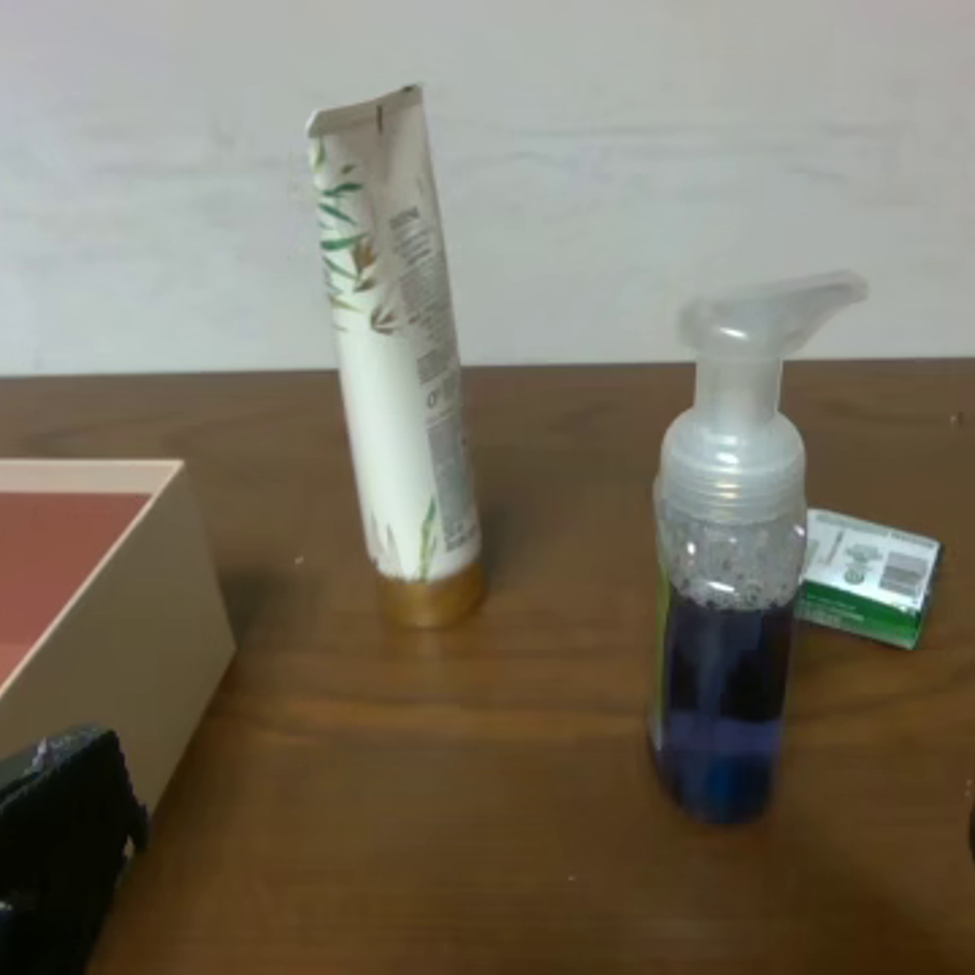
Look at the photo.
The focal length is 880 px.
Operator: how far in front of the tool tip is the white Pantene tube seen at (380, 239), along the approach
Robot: 23.0 cm more.
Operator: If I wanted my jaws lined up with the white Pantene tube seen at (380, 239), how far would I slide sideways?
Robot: Best guess: 5.5 cm left.
